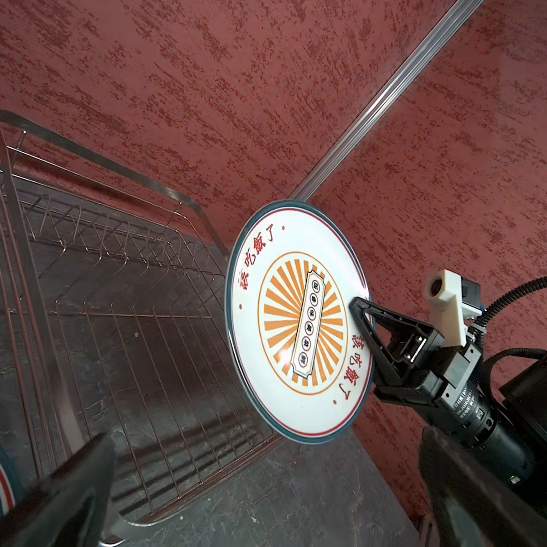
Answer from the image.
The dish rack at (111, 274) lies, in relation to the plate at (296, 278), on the left side of it in the image.
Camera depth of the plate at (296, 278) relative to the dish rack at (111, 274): closer.
